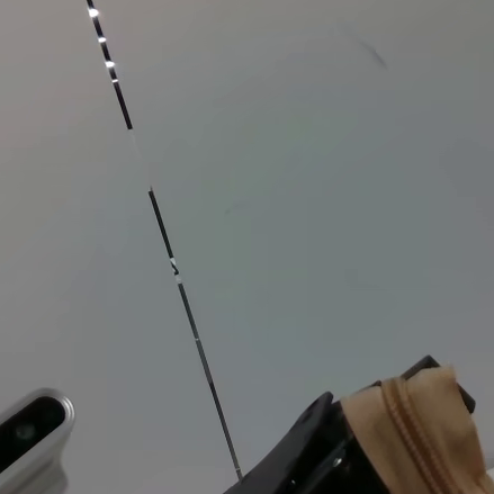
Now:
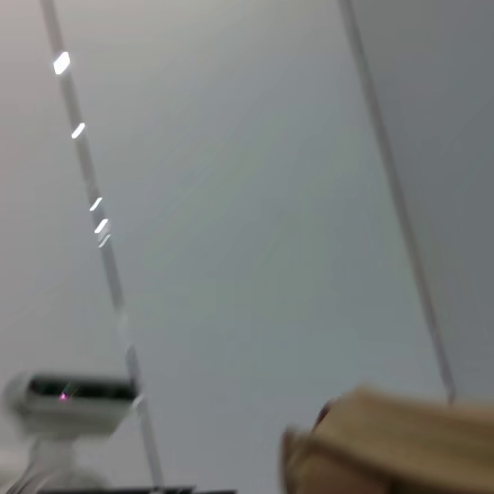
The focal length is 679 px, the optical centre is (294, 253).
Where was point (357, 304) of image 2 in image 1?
[487, 158]
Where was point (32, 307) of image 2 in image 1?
[44, 194]
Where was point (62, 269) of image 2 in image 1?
[76, 140]
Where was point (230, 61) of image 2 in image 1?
out of view
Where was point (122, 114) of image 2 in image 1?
out of view
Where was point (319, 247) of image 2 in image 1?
[431, 79]
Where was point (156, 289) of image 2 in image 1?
[207, 158]
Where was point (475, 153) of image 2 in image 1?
out of view
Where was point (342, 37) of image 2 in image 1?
out of view
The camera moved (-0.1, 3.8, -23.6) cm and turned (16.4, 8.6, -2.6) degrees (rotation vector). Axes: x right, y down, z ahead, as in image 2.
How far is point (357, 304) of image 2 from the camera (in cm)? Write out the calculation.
Same point in image 1: (487, 158)
Lens distortion: small
With the camera's turn undone = (487, 158) rotated by (-16.4, -8.6, 2.6) degrees = (380, 360)
Shift in y = 360 - 304 = 56 px
Pixels from centre = 360 - 253 = 107 px
Depth = (focal length * move down - pixels from centre * move ahead) / shift = (679 * 3.8 - 107 * (-23.6)) / 56 = (2580.2 - (-2525.2)) / 56 = 5105.4 / 56 = 91.2 cm
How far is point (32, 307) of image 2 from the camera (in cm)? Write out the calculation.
Same point in image 1: (44, 194)
Lens distortion: small
With the camera's turn undone = (44, 194) rotated by (-16.4, -8.6, 2.6) degrees = (-86, 379)
Shift in x = -86 - 32 = -118 px
Pixels from centre = -86 - 294 = -380 px
Depth = (focal length * move right - pixels from centre * move ahead) / shift = (679 * (-0.1) - (-380) * (-23.6)) / (-118) = (-67.9 - 8968) / (-118) = -9035.9 / (-118) = 76.6 cm
